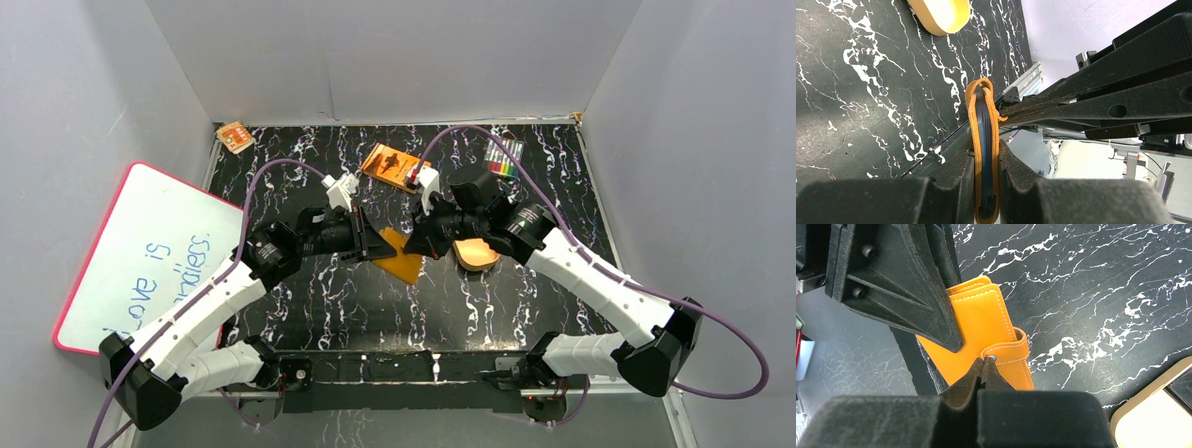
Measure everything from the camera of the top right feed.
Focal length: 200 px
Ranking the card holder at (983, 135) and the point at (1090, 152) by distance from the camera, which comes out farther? point at (1090, 152)
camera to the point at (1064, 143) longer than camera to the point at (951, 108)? yes
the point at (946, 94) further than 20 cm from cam yes
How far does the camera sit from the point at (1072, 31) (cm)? 62.3
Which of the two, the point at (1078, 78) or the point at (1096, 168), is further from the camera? point at (1096, 168)
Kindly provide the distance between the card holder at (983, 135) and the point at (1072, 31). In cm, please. 63.4
